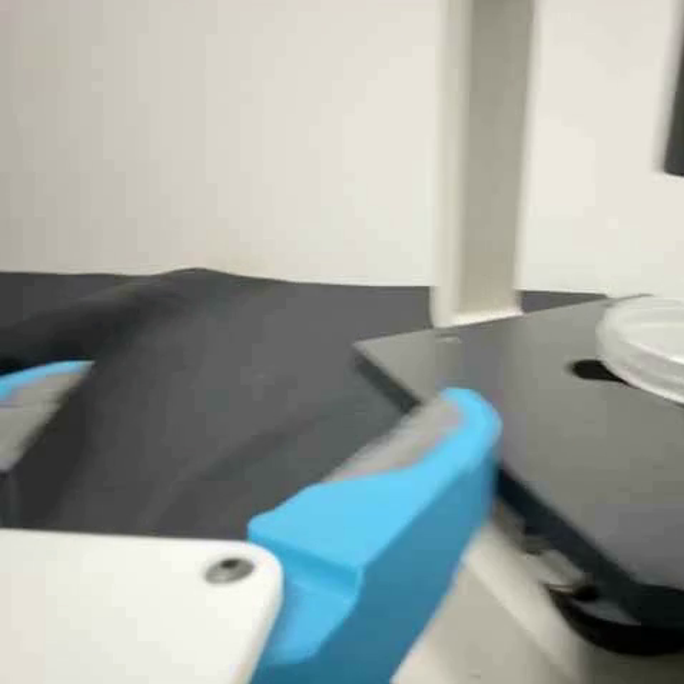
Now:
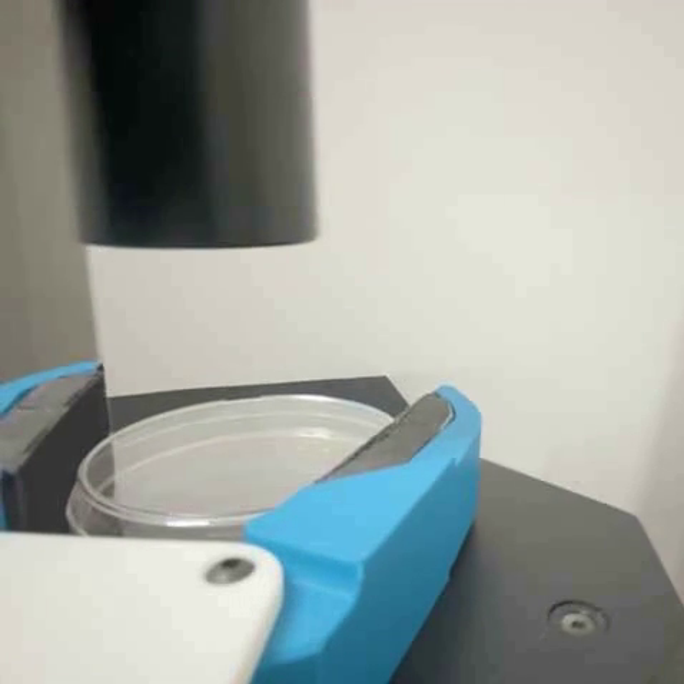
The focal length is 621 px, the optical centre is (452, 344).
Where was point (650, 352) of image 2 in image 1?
out of view
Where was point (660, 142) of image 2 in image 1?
out of view
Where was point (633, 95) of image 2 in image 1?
out of view
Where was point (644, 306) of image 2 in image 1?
out of view
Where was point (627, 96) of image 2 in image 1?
out of view
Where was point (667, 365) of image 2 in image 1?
out of view
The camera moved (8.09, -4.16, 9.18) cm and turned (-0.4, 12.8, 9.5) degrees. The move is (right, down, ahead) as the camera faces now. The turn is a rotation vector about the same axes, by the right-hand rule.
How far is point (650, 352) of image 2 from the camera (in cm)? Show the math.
Same point in image 1: out of view, so can't triangulate
Depth by eye ≈ 30.9 cm
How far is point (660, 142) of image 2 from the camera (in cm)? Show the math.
Same point in image 1: out of view, so can't triangulate
Depth by eye ≈ 29.1 cm
